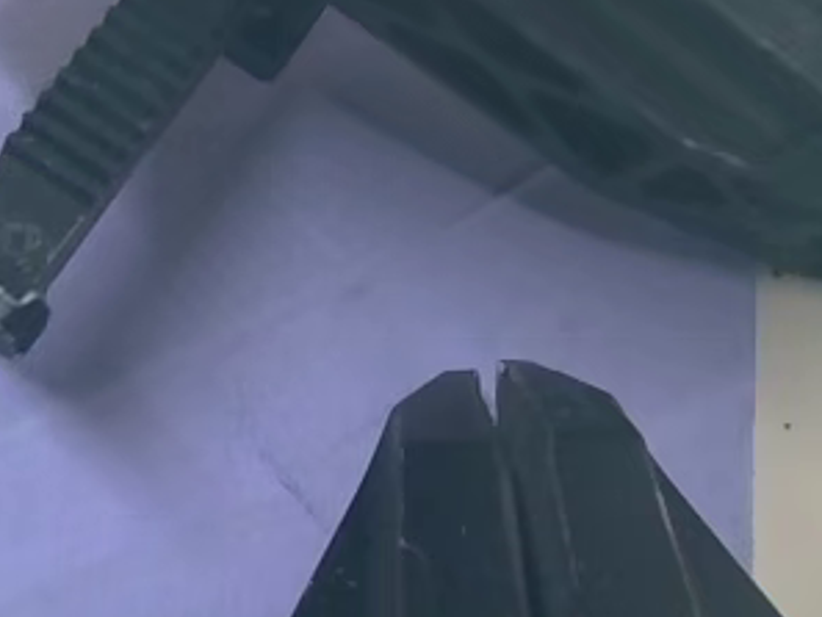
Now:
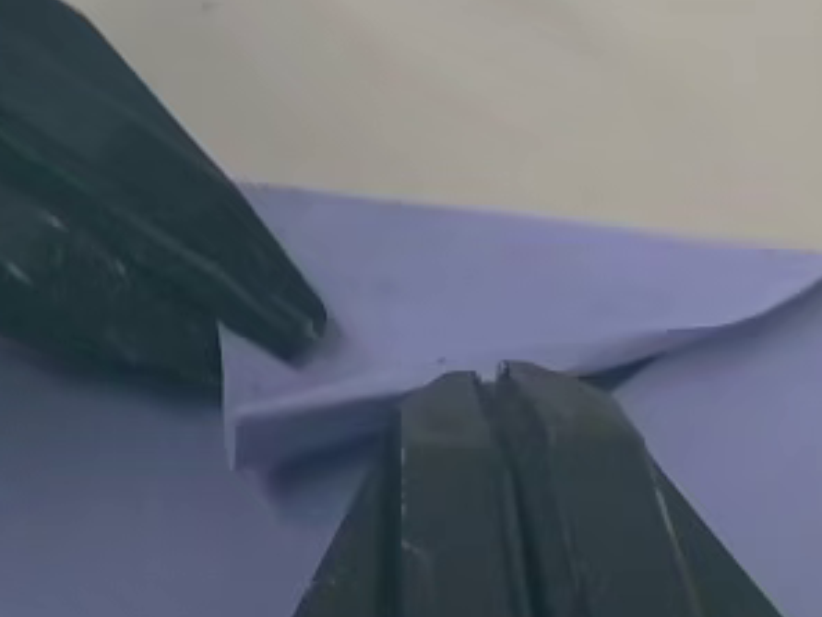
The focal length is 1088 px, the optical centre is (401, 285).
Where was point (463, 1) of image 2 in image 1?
out of view
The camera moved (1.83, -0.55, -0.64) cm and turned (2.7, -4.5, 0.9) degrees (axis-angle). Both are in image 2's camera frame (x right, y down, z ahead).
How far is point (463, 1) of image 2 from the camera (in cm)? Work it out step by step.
In image 1: out of view, so can't triangulate
Depth by eye ~ 15.6 cm
